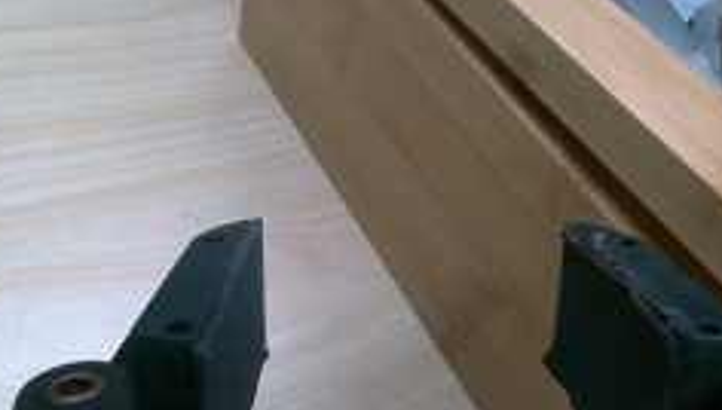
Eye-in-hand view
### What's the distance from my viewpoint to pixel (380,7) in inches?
6.5

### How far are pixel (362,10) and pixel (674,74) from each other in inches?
3.2

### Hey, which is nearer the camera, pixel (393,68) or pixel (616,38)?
pixel (616,38)

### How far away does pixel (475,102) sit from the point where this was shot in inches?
5.6

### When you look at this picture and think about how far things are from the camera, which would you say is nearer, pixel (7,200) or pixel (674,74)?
pixel (674,74)

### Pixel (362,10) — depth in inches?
6.8

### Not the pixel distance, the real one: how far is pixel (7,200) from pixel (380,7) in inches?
4.4

